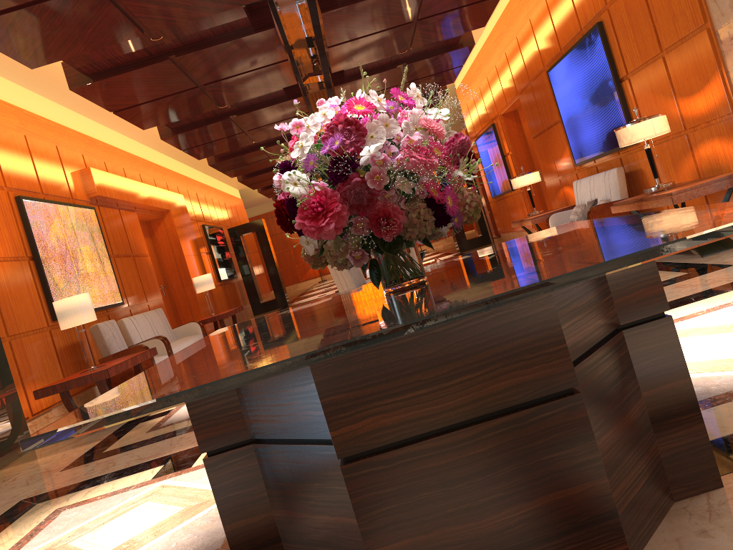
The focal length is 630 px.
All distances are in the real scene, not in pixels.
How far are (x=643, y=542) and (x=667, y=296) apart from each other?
3011mm

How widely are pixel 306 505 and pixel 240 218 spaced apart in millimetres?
19761

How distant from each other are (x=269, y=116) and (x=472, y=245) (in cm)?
898

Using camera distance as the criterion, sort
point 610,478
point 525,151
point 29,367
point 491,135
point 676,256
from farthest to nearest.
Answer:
point 491,135, point 525,151, point 29,367, point 676,256, point 610,478

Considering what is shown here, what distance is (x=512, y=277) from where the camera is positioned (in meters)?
1.35

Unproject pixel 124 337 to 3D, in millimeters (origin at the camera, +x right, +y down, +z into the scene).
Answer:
(-3168, 1151, 8294)

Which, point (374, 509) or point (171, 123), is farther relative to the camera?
point (171, 123)

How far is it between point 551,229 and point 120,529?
91.7 inches

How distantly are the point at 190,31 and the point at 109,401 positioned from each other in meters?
5.46

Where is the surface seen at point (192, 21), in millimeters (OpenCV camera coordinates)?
(-1616, -2119, 5903)

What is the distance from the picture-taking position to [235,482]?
5.57 feet

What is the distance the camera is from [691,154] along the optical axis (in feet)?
20.5

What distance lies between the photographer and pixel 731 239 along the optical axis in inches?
210

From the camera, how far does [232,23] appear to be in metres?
6.22

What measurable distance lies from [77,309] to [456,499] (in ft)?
18.2

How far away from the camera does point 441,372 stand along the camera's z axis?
1.30m

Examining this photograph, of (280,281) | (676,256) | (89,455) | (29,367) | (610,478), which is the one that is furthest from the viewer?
(280,281)

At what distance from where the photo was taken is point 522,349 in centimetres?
130

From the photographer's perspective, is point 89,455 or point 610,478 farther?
point 89,455

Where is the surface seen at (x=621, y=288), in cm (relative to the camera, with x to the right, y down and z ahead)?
(69, 11, 170)

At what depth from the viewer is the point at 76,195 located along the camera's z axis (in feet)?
28.6

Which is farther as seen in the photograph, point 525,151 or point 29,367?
point 525,151

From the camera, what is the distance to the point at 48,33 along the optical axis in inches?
200
